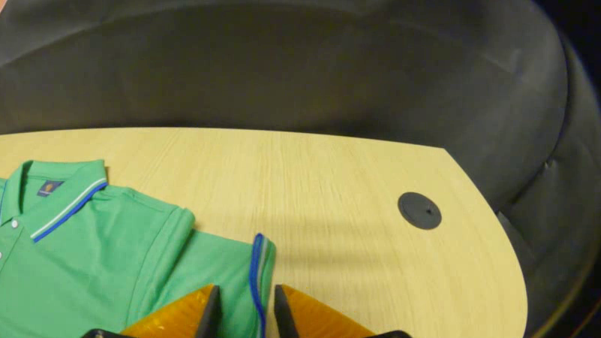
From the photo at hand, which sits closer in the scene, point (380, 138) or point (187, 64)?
point (187, 64)

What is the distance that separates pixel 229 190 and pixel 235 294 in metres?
0.108

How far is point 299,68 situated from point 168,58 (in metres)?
0.164

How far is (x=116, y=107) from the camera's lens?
0.271m

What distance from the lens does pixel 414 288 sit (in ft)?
0.489

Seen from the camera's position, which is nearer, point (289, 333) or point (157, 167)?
point (289, 333)

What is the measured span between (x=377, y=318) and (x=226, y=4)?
0.354 metres

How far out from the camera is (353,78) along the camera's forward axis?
0.284m

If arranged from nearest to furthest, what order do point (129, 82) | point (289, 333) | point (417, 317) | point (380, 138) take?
point (289, 333), point (417, 317), point (129, 82), point (380, 138)

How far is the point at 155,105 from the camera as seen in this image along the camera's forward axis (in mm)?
283

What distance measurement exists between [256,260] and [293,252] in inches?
1.11

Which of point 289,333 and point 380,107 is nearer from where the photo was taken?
point 289,333

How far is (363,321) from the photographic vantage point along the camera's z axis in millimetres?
125

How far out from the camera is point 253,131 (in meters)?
0.313

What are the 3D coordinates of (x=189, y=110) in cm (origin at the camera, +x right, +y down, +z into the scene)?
(-14.9, -9.4, 29.8)

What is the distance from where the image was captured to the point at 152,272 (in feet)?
0.425

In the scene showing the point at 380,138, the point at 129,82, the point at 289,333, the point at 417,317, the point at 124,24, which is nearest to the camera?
the point at 289,333

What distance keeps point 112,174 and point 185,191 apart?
0.326 ft

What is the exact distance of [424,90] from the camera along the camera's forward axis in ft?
0.968

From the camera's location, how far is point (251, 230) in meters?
0.177

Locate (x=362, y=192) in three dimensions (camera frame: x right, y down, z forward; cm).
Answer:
(6.2, 2.6, 23.6)

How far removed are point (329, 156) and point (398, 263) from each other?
0.159m

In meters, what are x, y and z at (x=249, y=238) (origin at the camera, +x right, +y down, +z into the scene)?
(-0.037, 0.059, 0.171)
